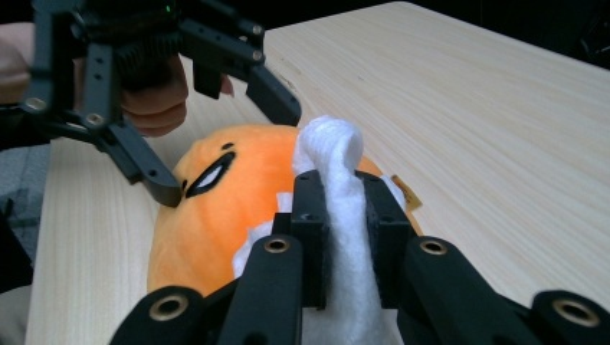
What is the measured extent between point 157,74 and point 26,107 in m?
0.077

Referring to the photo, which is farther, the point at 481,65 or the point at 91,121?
the point at 481,65

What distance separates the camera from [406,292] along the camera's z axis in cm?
6.8

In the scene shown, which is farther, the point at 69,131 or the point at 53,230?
the point at 53,230

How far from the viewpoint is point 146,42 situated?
0.571ft

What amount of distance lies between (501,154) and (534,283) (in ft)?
0.410

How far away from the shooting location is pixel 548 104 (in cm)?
32.8

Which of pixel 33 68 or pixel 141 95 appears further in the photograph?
pixel 141 95

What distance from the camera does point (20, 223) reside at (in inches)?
44.50

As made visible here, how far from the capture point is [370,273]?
77 millimetres

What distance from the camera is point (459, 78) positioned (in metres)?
0.379

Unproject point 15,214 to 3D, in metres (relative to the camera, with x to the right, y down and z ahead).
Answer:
(-1.084, 0.160, 1.163)

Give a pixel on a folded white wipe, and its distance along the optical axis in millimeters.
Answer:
(338, 216), 86 millimeters

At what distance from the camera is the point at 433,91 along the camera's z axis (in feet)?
1.180

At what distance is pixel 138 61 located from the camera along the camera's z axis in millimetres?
173

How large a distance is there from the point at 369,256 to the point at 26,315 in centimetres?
34.1

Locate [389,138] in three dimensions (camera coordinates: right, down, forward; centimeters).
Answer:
(8.1, -3.2, 29.9)

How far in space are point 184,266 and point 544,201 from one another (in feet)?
0.839
